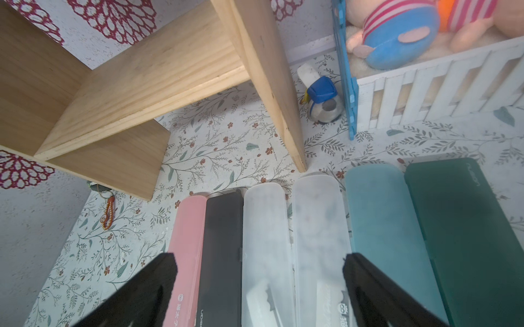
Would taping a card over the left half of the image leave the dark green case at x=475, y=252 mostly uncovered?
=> Yes
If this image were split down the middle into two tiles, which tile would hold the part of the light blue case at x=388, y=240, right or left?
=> Right
